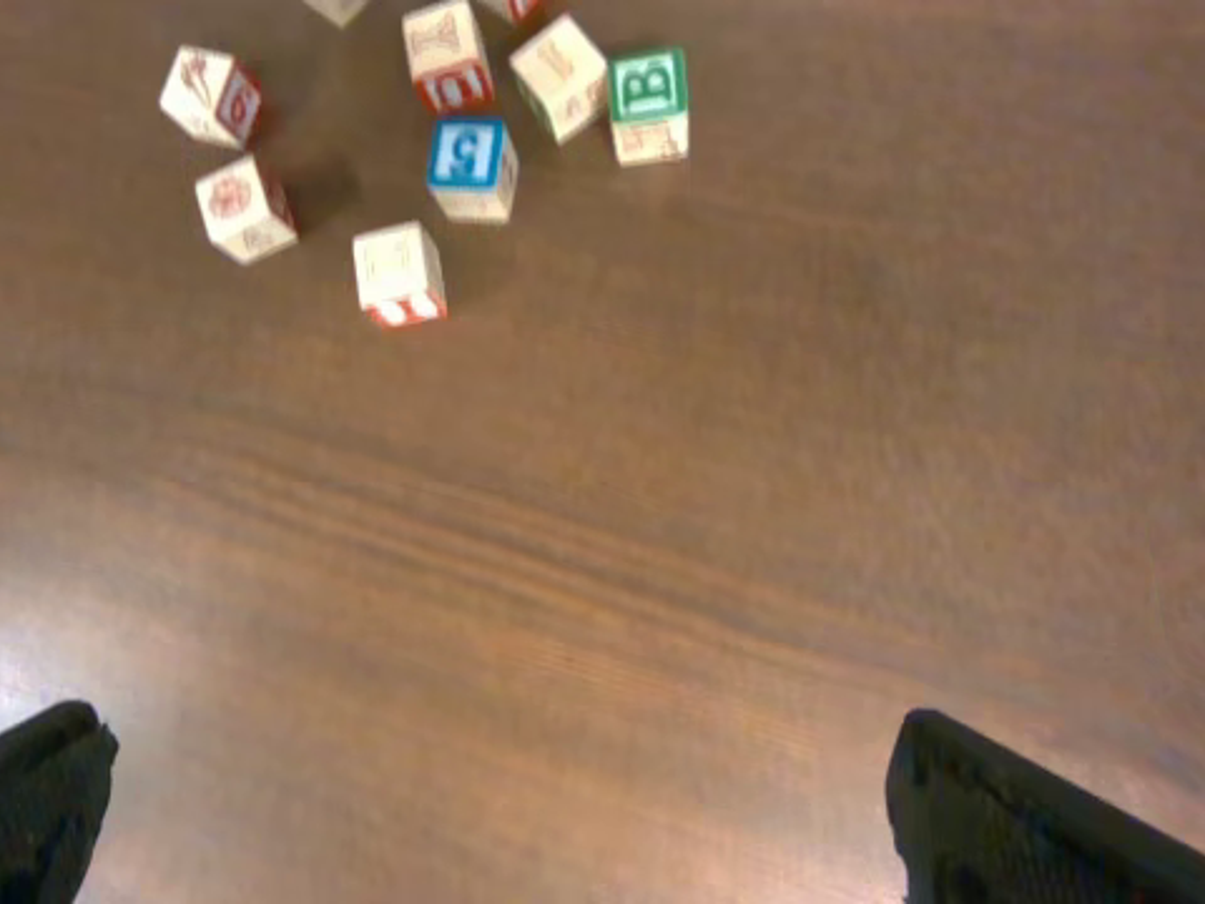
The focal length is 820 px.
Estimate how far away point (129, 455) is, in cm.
38.7
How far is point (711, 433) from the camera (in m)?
0.329
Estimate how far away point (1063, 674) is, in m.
0.289
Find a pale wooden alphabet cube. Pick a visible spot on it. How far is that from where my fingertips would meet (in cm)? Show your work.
Where the fingertips would meet: at (493, 748), depth ≈ 9.5 cm
Pale wooden alphabet cube: at (247, 217), depth ≈ 35.8 cm
Ahead = object depth - fingertip depth = 35.8 - 9.5 = 26.3 cm
Right of the fingertips ≈ -10.9 cm
Down from the fingertips ≈ -13.7 cm
Straight-line distance = √(ahead² + right² + down²) = √(26.3² + (-10.9)² + (-13.7)²) = 31.6 cm
